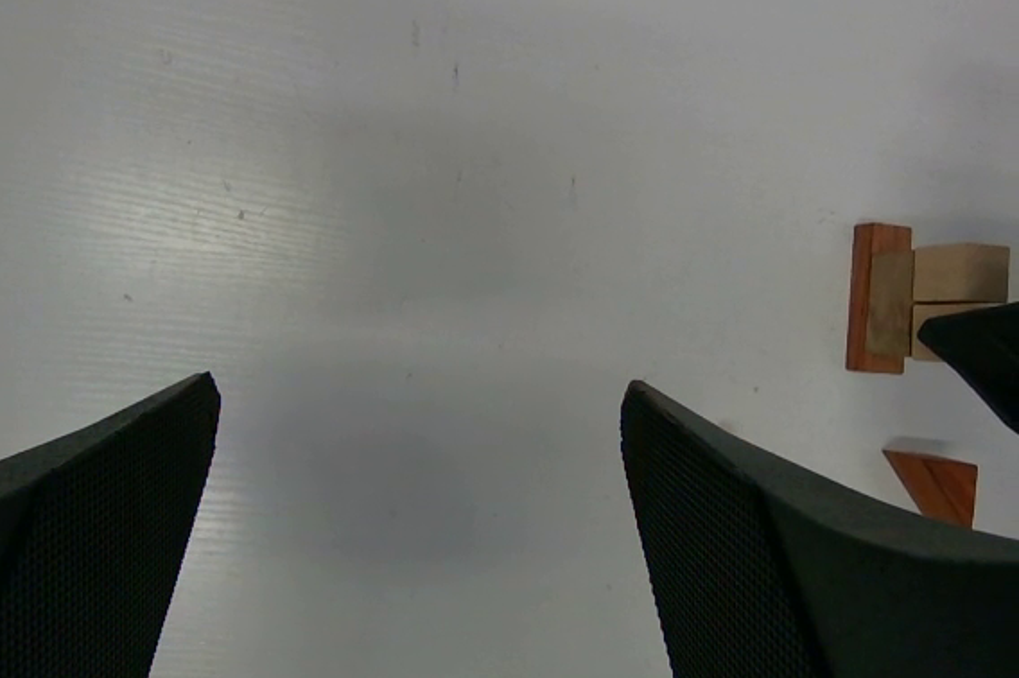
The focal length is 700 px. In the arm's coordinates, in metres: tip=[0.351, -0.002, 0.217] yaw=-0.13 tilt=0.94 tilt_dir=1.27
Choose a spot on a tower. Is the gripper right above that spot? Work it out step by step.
Tower: at (903, 300)
Going straight down, the gripper lands at: (336, 357)
Error right in the picture: about 0.312 m
Error up in the picture: about 0.036 m
Picture right, in the arm's axes = (cos(yaw), sin(yaw)) = (cos(-0.13), sin(-0.13)) = (0.992, -0.130)
Picture up, in the arm's axes = (-sin(yaw), cos(yaw)) = (0.130, 0.992)
Move = error right * picture right + error up * picture up = 0.312 * (0.992, -0.130) + 0.036 * (0.130, 0.992) = (0.314, -0.005) m
Goal = tip + move = (0.351, -0.002) + (0.314, -0.005) = (0.665, -0.007) m
Length of the move = sqrt(0.314^2 + (-0.005)^2) = 0.314 m
Lined up (within 0.02 m)? 0.314 >= 0.02, so no
